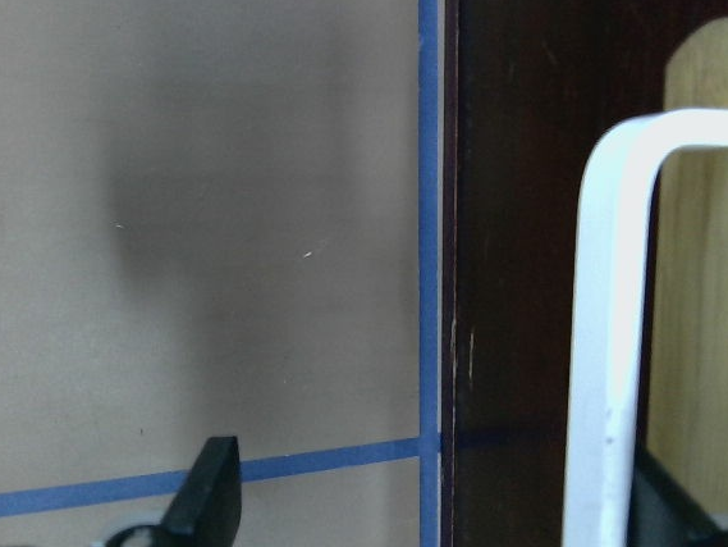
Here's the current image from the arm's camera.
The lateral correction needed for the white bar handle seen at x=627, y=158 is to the right.
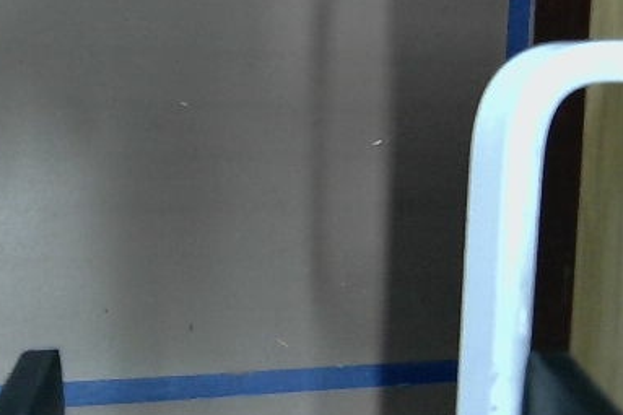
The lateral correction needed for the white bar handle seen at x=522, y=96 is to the right.
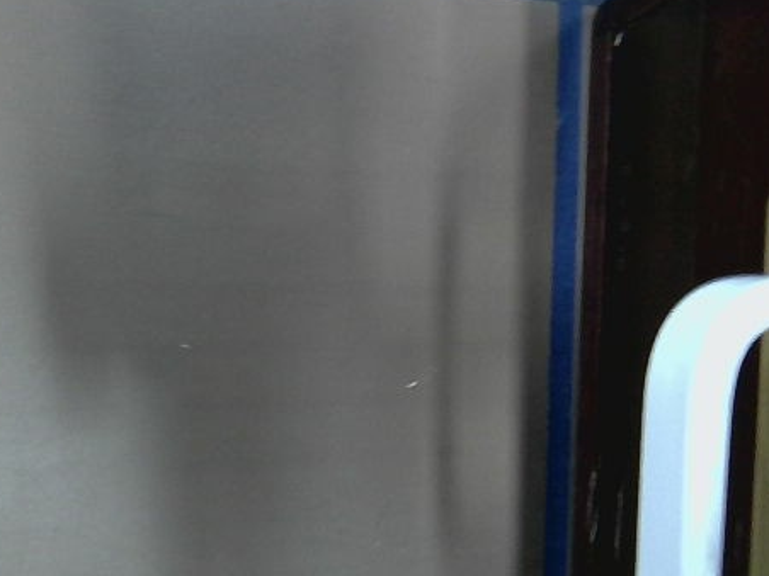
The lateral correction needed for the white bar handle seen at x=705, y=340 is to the right.
